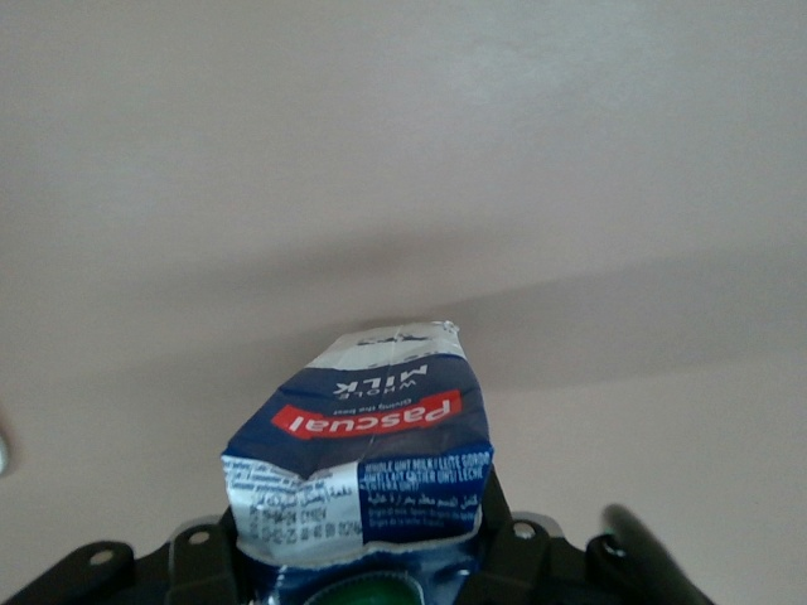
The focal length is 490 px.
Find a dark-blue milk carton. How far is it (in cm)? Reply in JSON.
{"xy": [357, 472], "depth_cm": 9.8}
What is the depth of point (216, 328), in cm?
38.2
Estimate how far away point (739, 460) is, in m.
0.377
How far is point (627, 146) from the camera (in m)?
0.318
